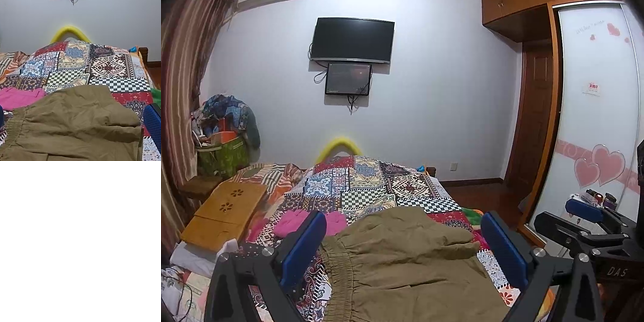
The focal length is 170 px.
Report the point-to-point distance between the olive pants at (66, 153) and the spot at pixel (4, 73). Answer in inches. about 37.7 in
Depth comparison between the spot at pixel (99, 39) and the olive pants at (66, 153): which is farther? the spot at pixel (99, 39)
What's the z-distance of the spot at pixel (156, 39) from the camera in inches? about 68.1 in
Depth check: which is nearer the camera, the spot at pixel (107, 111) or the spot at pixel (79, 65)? the spot at pixel (107, 111)
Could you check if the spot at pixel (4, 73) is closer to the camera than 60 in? yes
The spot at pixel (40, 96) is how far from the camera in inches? about 27.2 in
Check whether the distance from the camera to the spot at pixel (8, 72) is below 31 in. no
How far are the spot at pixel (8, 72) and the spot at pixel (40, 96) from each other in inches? about 23.1 in
